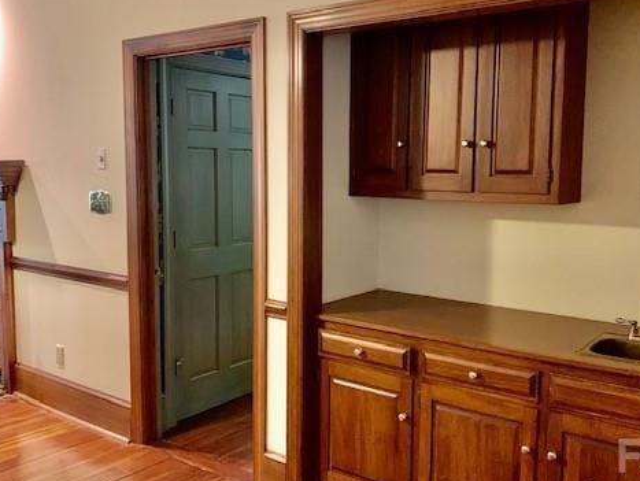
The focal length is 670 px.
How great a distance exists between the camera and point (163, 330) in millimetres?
3732

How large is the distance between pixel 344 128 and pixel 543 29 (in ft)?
3.09

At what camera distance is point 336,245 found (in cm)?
301

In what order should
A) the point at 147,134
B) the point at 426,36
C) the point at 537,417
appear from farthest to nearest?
the point at 147,134, the point at 426,36, the point at 537,417

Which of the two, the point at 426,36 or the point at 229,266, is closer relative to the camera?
the point at 426,36

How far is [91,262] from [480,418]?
235 cm

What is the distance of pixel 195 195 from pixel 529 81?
6.71ft

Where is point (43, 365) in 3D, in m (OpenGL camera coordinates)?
(-1.68, -0.76, -4.17)

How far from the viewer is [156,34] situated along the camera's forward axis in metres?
3.28

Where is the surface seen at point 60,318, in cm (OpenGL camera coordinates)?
(-151, -46, -401)

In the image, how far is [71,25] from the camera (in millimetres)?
3731

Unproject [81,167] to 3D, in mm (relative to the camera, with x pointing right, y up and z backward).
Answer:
(-1310, 400, -3759)

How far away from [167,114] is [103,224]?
688mm

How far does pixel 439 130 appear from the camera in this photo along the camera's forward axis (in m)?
2.76

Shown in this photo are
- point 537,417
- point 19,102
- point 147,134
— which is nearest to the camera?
point 537,417

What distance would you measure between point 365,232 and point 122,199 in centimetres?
131

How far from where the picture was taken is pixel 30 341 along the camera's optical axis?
4.25 meters

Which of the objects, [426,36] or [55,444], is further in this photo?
[55,444]

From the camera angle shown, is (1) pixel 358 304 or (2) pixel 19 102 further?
(2) pixel 19 102

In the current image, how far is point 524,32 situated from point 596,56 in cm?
34

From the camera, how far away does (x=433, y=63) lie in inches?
108

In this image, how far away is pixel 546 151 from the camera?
248 centimetres

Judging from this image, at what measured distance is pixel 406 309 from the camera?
114 inches
